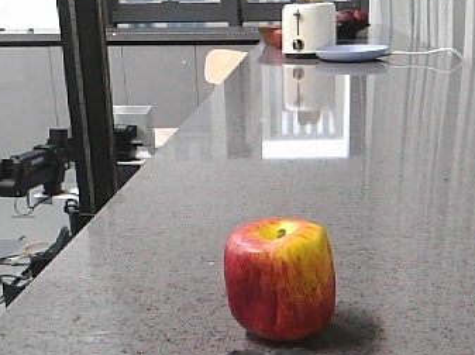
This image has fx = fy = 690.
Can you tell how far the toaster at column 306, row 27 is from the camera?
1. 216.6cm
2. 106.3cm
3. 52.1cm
1
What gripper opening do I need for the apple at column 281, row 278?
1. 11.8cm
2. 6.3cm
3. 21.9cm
2
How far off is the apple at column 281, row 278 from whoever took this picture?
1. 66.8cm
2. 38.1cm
2
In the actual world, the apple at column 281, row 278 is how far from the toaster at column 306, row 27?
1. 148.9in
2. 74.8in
2
